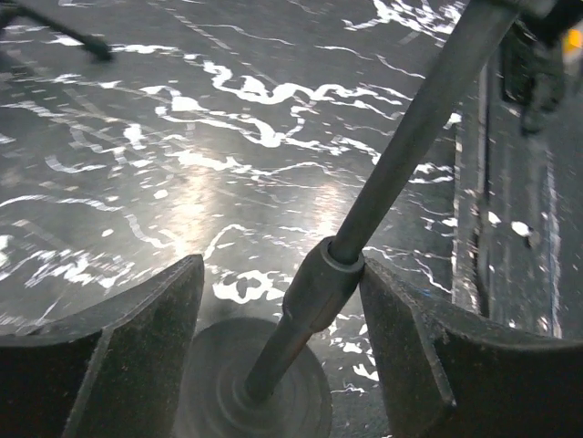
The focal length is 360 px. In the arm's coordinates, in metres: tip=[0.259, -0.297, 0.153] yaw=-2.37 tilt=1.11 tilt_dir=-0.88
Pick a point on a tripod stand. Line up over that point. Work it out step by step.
Tripod stand: at (100, 52)
Going straight down, the gripper lands at: (254, 284)
Error right in the image ≈ -0.133 m
Error up in the image ≈ 0.185 m
Image right, in the arm's axes = (cos(yaw), sin(yaw)) = (cos(-2.37), sin(-2.37)) = (-0.717, -0.697)
Image up, in the arm's axes = (-sin(yaw), cos(yaw)) = (0.697, -0.717)
Move = error right × image right + error up × image up = -0.133 × (-0.717, -0.697) + 0.185 × (0.697, -0.717) = (0.224, -0.040) m
Goal = tip + move = (0.259, -0.297) + (0.224, -0.040) = (0.483, -0.337) m
Length of the move = √(0.224² + (-0.040)²) = 0.228 m
Lined up before moving (within 0.02 m)? 0.228 ≥ 0.02, so no
